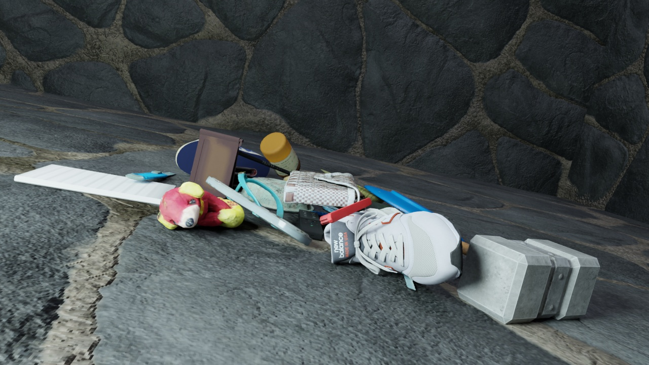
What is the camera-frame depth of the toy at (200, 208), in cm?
64.4
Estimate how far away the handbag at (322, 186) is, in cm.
82.0
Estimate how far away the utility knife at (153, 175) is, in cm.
89.4
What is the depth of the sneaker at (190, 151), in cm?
108.7
